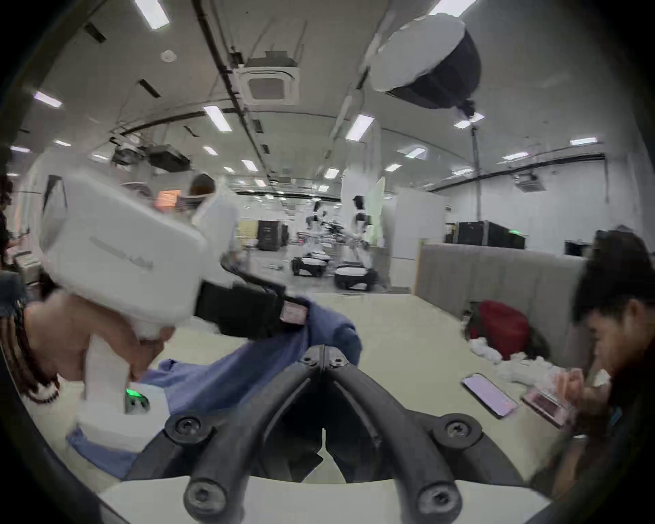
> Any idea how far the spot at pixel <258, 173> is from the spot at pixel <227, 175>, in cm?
Close to 134.6 centimeters.
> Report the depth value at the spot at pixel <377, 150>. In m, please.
The spot at pixel <377, 150> sits about 5.611 meters away.
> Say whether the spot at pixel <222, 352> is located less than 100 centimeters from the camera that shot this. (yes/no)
yes
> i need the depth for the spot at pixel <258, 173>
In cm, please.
Close to 735.0 centimeters.
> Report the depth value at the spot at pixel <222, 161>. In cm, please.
Somewhere near 641.0 centimeters.
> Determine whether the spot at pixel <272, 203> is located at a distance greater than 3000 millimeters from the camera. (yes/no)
yes
